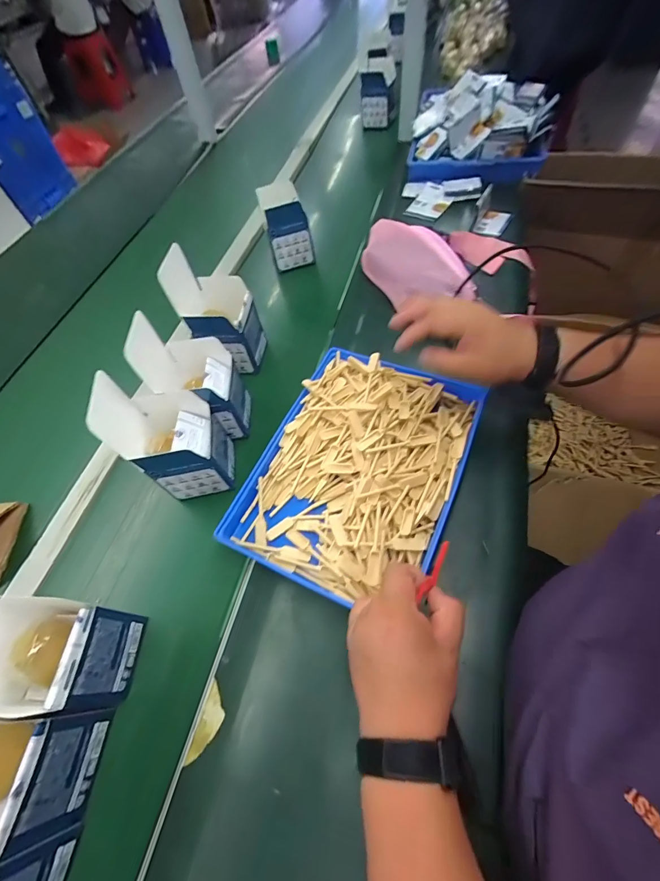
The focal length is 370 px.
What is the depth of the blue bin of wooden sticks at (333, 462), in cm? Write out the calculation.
Endpoints: (413, 370), (301, 586)
Physical size ≈ 30.8 cm
Apparent size = √((413 - 301)² + (586 - 370)²) = 243 px
Depth = focal length × physical size / apparent size = 370 × 30.8 / 243 = 46.9 cm
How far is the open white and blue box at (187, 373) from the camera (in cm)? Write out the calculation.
Endpoints: (128, 332), (250, 403)
Physical size ≈ 19.0 cm
Apparent size = √((250 - 128)² + (403 - 332)²) = 141 px
Depth = focal length × physical size / apparent size = 370 × 19.0 / 141 = 49.9 cm
